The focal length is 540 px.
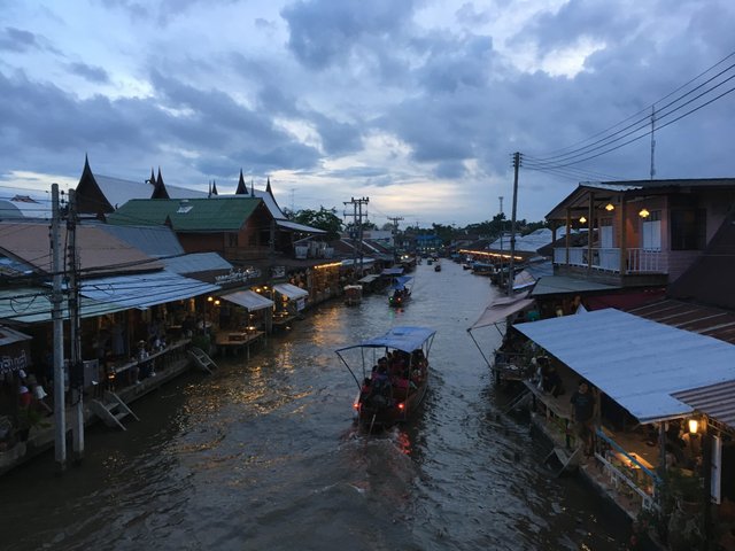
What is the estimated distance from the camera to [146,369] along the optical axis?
1898 centimetres

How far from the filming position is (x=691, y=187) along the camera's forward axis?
16234mm

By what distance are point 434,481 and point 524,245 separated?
6190cm

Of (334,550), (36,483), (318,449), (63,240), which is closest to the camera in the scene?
(334,550)

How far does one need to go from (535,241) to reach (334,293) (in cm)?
2904

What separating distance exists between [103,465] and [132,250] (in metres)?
11.8

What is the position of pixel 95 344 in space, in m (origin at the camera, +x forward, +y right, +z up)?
(17.42, -8.79, -2.25)

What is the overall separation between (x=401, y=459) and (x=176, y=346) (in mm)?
11634

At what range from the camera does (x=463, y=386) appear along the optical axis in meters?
21.5

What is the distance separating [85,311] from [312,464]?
7556 mm

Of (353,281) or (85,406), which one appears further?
(353,281)

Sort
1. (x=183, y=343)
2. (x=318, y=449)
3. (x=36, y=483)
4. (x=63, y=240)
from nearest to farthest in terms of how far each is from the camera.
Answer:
(x=36, y=483)
(x=318, y=449)
(x=63, y=240)
(x=183, y=343)

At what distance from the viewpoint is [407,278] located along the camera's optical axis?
5456 centimetres

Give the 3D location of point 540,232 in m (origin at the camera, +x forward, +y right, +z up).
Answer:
(79.81, 25.63, 6.39)

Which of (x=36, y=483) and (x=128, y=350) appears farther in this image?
(x=128, y=350)

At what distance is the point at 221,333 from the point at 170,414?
1105cm

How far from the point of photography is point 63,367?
12383 millimetres

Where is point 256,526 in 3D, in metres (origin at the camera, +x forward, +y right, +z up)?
(10.89, -2.24, -5.08)

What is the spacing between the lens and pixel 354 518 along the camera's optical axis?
11102 millimetres

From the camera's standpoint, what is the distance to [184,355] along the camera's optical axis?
22812 mm

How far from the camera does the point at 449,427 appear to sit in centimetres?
1688

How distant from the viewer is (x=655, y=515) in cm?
827
